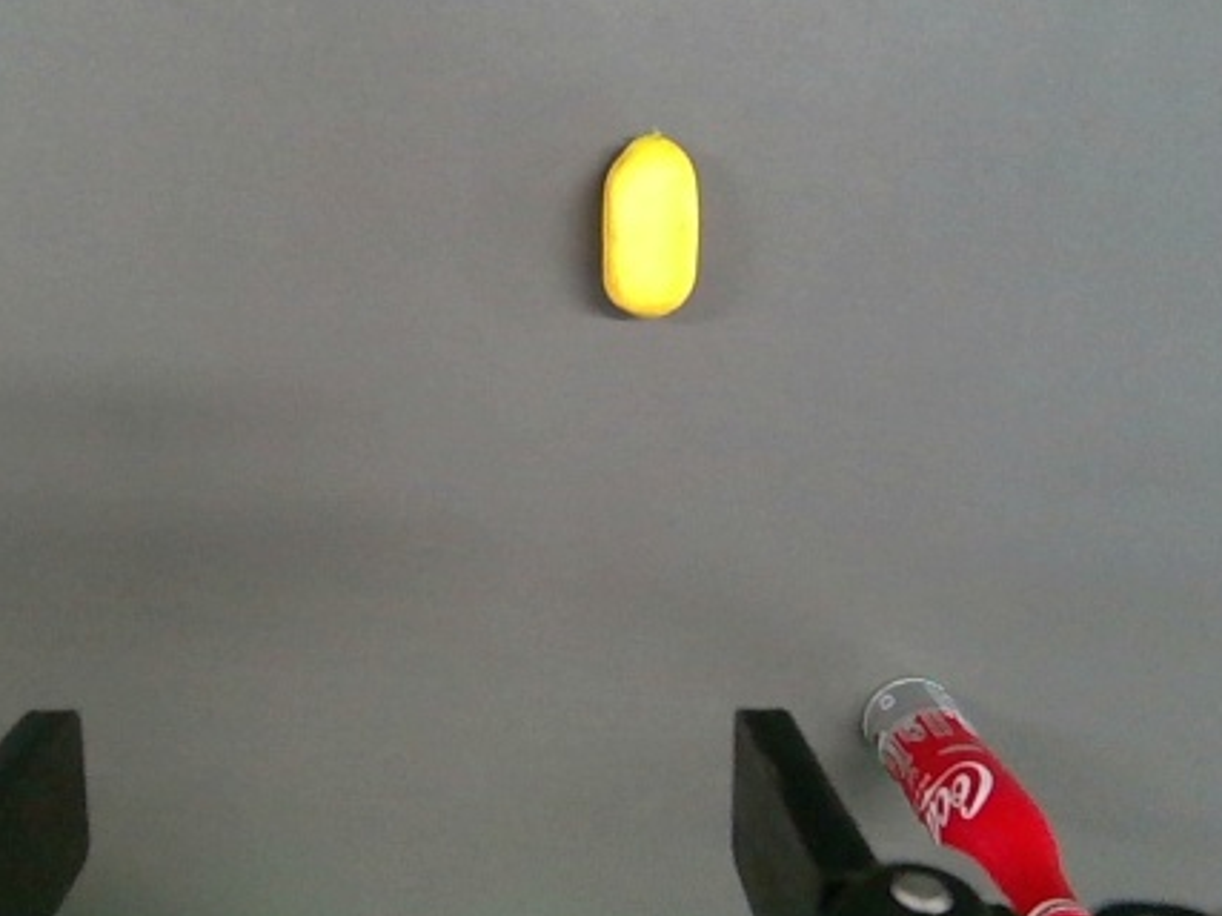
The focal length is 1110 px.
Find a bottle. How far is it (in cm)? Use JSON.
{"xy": [968, 811], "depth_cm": 51.7}
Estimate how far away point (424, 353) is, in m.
0.57
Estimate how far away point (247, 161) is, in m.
0.55
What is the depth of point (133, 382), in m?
0.57
